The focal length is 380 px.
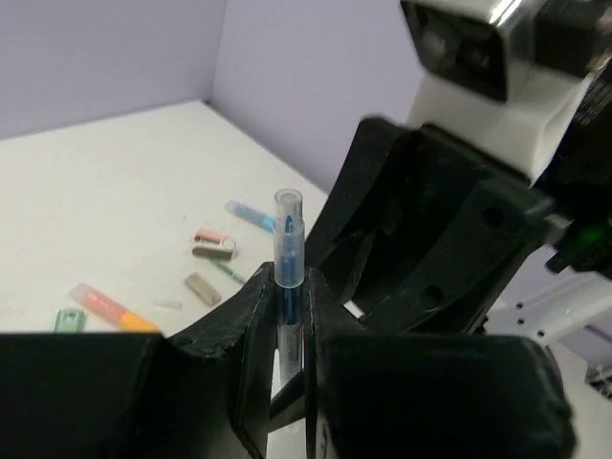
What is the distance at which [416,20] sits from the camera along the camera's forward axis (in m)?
0.129

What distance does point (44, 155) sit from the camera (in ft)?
1.983

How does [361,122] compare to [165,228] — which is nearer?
[361,122]

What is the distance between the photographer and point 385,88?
2.208 feet

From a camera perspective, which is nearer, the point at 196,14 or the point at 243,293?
the point at 243,293

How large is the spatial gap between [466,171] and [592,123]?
71 mm

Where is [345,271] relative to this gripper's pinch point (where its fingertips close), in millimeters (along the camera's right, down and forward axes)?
(24, 1, 21)

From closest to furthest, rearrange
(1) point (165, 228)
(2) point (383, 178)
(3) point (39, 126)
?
(2) point (383, 178) < (1) point (165, 228) < (3) point (39, 126)

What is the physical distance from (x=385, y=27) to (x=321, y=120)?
210 millimetres

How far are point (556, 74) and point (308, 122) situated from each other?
701mm

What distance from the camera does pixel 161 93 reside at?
0.789 meters

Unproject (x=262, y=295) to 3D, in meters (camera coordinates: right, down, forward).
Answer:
(-0.013, 0.018, 0.109)

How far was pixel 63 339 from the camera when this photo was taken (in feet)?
0.111

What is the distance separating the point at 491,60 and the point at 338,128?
0.662 meters

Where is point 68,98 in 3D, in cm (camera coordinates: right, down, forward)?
(-40.9, -23.1, 63.9)

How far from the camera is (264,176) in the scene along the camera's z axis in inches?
30.16

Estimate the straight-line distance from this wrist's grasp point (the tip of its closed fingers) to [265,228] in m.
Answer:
0.504

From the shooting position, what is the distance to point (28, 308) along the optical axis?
0.430 metres

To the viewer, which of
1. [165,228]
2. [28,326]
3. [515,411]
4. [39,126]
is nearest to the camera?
[515,411]

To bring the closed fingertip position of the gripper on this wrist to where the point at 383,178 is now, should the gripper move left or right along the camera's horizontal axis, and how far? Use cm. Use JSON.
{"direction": "right", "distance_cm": 3.8}

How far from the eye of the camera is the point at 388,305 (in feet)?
0.460

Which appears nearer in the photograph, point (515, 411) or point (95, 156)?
point (515, 411)

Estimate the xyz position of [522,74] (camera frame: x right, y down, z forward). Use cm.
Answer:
(7.1, -5.2, 12.2)

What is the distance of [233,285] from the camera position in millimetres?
551

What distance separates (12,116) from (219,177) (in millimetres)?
334

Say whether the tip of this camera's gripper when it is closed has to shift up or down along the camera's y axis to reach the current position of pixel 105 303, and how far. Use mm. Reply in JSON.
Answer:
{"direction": "down", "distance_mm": 69}

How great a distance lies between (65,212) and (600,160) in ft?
2.000
